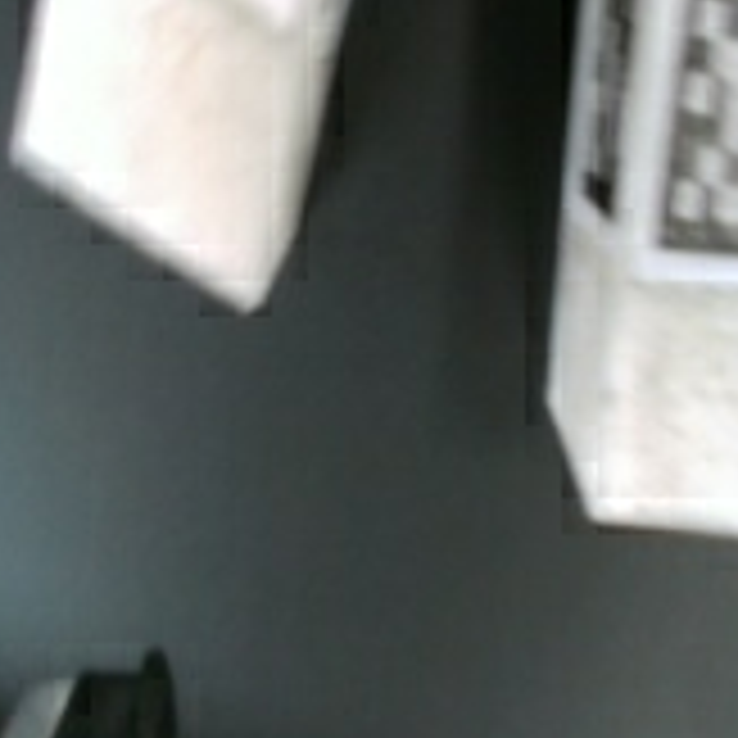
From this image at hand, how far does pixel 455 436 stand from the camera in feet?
0.399

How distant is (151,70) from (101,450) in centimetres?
5.2

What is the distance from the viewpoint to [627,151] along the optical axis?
84 millimetres

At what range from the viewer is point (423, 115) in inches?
4.47

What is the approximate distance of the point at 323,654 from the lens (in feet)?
0.421

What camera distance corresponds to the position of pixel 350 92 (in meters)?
0.114

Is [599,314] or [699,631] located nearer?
[599,314]

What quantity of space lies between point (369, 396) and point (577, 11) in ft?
0.160

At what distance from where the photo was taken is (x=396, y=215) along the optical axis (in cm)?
11.6

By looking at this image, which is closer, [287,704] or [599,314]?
[599,314]

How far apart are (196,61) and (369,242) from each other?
4.0 cm

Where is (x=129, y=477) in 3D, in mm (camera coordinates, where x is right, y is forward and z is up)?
(-40, 125, -10)

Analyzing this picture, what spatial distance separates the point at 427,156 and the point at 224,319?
0.121 ft

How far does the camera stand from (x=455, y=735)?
0.130 m

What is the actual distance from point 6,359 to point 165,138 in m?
0.053

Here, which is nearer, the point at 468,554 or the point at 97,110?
the point at 97,110

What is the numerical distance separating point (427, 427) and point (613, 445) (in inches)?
1.53

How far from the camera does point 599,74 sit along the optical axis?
0.097 m

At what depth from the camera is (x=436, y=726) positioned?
0.426ft

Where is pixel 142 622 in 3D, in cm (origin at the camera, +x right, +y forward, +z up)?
(-3.9, 12.9, -2.5)

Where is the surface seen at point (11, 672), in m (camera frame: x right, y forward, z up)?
(-0.062, 0.131, -0.030)
